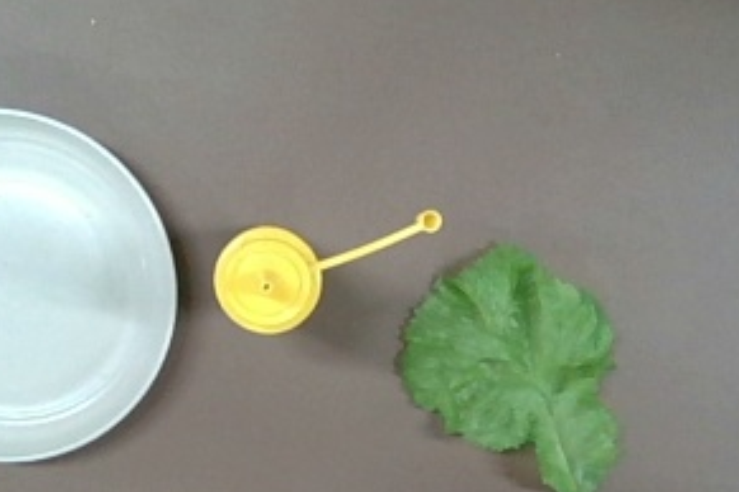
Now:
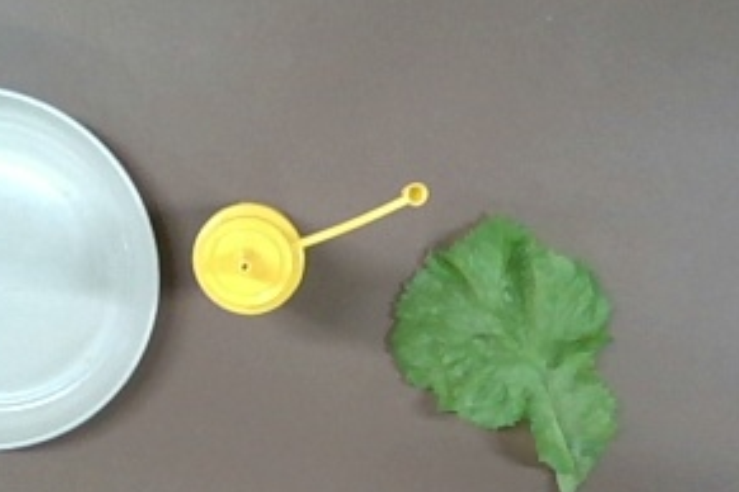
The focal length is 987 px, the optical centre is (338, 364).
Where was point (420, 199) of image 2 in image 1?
[434, 225]
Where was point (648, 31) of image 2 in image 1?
[654, 69]
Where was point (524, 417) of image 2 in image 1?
[529, 440]
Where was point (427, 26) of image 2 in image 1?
[441, 60]
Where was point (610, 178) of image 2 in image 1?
[615, 210]
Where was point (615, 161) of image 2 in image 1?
[621, 193]
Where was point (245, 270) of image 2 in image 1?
[265, 290]
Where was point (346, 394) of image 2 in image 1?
[355, 415]
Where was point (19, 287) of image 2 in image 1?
[38, 304]
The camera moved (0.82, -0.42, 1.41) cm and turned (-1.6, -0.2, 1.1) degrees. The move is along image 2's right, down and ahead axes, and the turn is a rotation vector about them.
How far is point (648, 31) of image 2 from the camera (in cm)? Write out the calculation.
Match in image 1: (654, 69)
Lens distortion: small
With the camera's turn undone = (654, 69) rotated by (1.6, 0.2, -1.1) degrees = (655, 32)
Parallax in x = 655 - 648 = 7 px, too small to triangulate
Depth ~ 55.0 cm
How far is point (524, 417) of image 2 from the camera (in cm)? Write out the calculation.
Match in image 1: (529, 440)
Lens distortion: small
With the camera's turn undone = (529, 440) rotated by (1.6, 0.2, -1.1) degrees = (533, 409)
Parallax in x = 533 - 524 = 9 px, too small to triangulate
Depth ~ 58.6 cm
